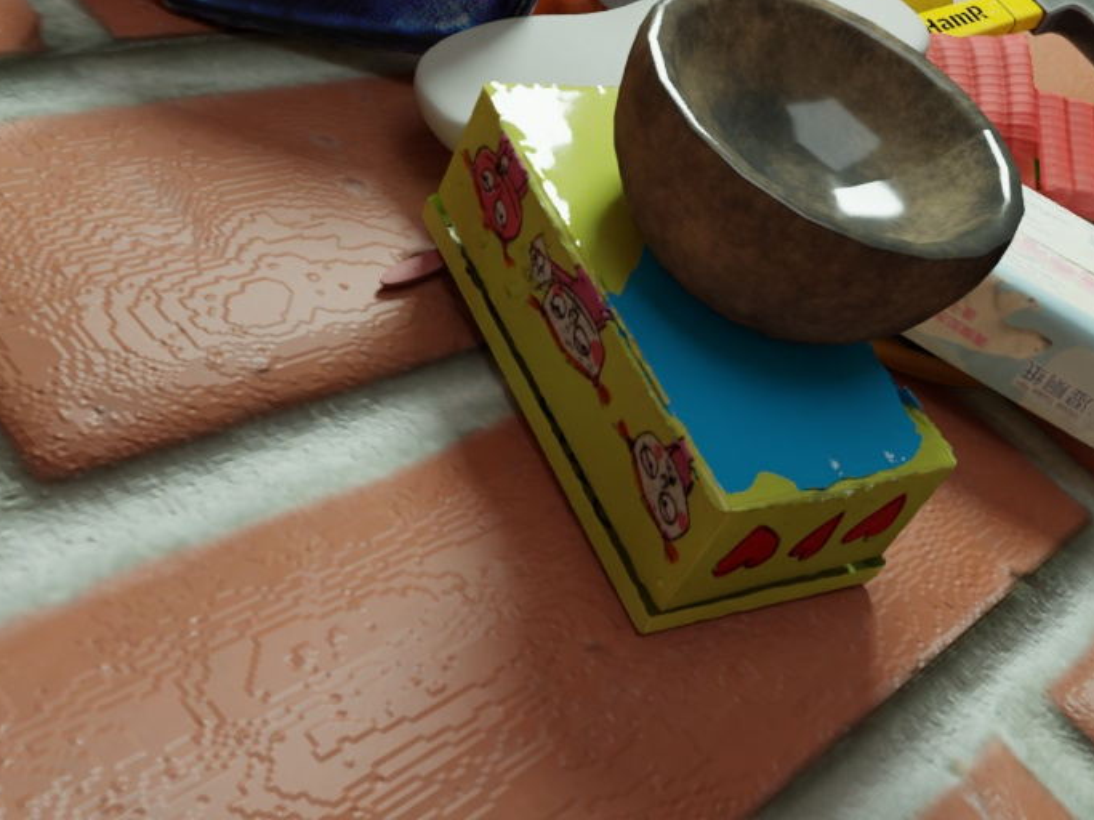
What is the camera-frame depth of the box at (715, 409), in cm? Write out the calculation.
Edge pixels: (552, 86), (823, 593)
Real span parallel to the image plane ≈ 23.0 cm
Span in pixels = √((823 - 552)² + (593 - 86)²) = 575 px
Focal length ≈ 1470 px
Distance = focal length · real span / span in pixels = 1470 · 23.0 / 575 = 58.8 cm
